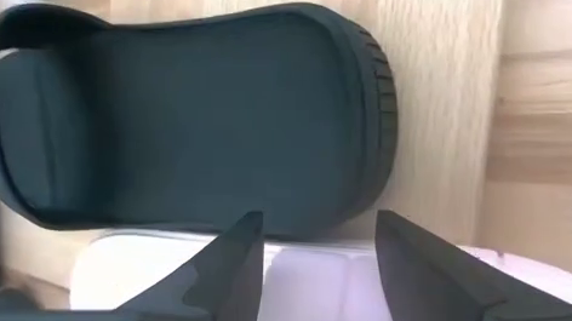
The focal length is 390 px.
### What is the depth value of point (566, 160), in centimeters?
15.2 cm.

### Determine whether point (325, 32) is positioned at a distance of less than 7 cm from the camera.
No.

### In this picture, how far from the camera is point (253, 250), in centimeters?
8.4 cm.

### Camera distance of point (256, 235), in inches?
3.5 in.

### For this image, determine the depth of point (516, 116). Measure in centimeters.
16.0 cm.

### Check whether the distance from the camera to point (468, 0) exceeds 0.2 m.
No.

